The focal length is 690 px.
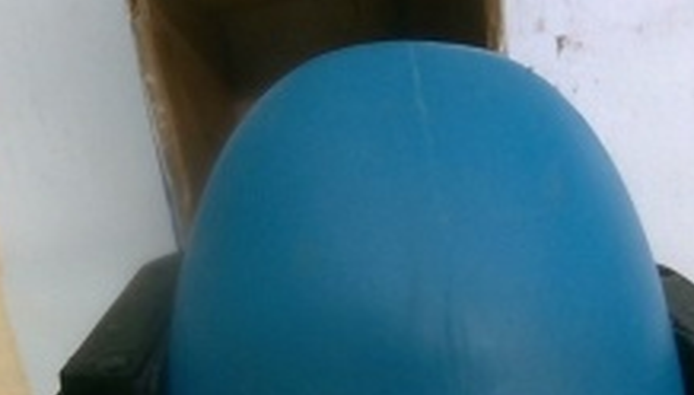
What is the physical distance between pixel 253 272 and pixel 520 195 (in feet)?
0.101

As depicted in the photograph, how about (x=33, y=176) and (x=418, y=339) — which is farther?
(x=33, y=176)

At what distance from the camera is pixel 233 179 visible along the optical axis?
0.278 ft

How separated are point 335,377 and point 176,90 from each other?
167 millimetres

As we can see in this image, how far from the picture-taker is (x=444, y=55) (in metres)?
0.094

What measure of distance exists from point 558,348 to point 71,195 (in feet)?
1.141

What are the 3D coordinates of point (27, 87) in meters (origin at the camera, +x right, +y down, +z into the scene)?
(-0.167, -0.057, 0.362)

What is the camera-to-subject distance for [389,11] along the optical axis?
13.86 inches

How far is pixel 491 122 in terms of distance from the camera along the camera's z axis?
0.084 meters

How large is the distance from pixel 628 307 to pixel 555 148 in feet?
0.069

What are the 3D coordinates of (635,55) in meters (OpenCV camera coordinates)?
(0.148, -0.072, 0.365)

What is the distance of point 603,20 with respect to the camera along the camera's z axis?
36.2 centimetres

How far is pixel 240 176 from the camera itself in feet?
0.277

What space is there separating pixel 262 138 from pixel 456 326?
3.4 cm

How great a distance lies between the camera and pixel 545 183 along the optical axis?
0.263 feet

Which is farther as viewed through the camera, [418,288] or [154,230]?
[154,230]

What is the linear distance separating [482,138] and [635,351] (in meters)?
0.029

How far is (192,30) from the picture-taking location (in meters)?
0.267

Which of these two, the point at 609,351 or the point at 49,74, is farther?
the point at 49,74

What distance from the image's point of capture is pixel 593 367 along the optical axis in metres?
0.070

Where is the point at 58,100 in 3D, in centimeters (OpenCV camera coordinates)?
(-15.1, -5.0, 36.3)
